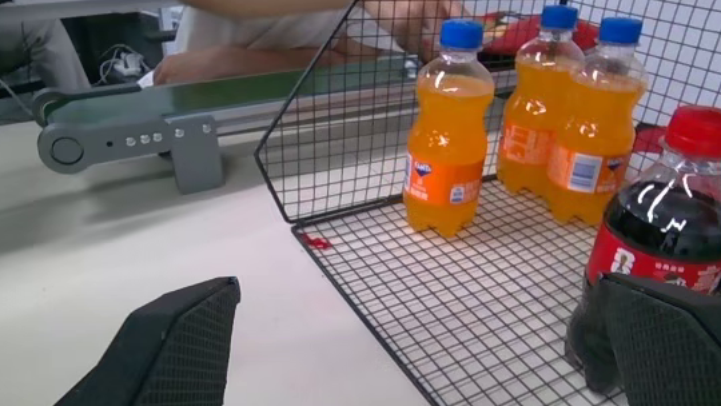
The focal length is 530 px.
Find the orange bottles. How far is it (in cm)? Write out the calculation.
Position in the image: (537, 118)
Edge pixels: (509, 190), (566, 7)
Apparent size = sqrt((566 - 509)^2 + (190 - 7)^2) = 192 px
Real size: about 16.5 cm
Distance = focal length * real size / apparent size = 530 * 16.5 / 192 = 45.5 cm
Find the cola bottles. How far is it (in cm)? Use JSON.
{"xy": [656, 237], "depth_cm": 27.4}
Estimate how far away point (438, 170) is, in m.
0.41
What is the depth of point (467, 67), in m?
0.39
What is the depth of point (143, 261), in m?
0.40
